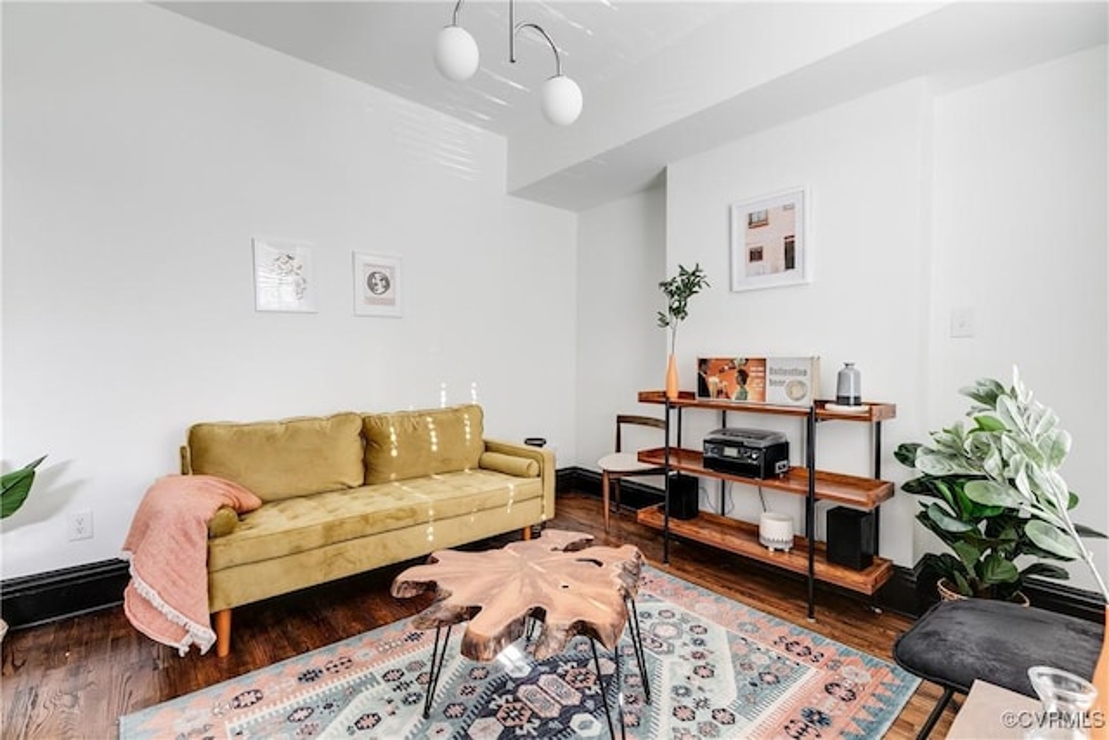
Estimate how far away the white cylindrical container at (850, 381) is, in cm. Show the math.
Endpoints: (848, 362), (848, 406)
Real size ≈ 20.1 cm
Size in the image = 406 - 362 = 44 px
Focal length ≈ 510 px
Depth = focal length * real size / size in the image = 510 * 20.1 / 44 = 233.0 cm
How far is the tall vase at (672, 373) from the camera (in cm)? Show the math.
Endpoints: (671, 353), (671, 400)
Real size ≈ 27.6 cm
Size in the image = 400 - 353 = 47 px
Depth = focal length * real size / size in the image = 510 * 27.6 / 47 = 299.5 cm
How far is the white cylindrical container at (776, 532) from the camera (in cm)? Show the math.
Endpoints: (776, 512), (776, 551)
Real size ≈ 18.8 cm
Size in the image = 551 - 512 = 39 px
Depth = focal length * real size / size in the image = 510 * 18.8 / 39 = 245.8 cm
